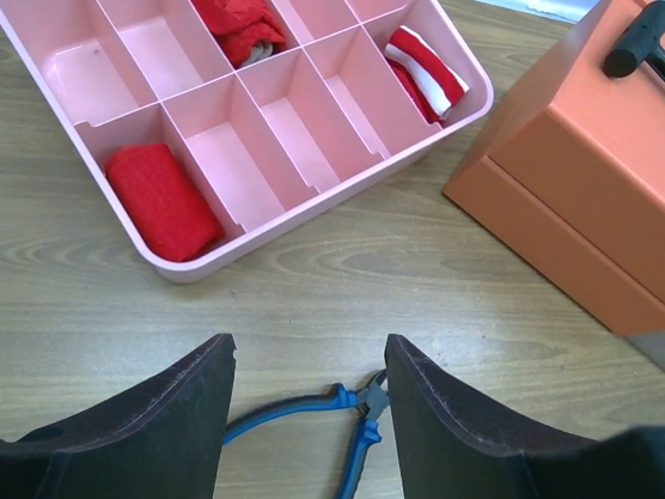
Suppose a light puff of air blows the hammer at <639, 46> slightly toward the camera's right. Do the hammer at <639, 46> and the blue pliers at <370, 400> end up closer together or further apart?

Further apart

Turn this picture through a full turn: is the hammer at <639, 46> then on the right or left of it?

Right

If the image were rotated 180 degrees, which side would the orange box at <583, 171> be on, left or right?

Left

